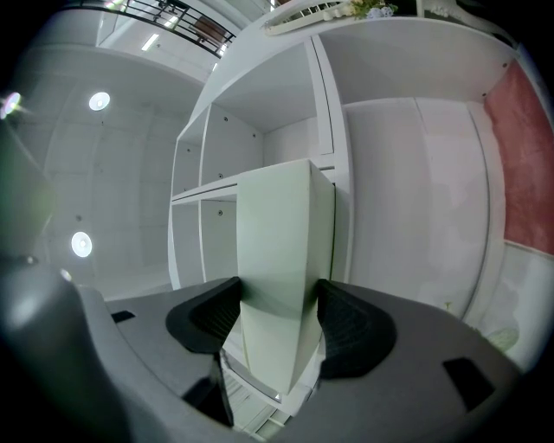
Query: camera to the box seen at column 281, row 242 distance pls
Roughly is fine. Don't use digits.
Result: Eight centimetres
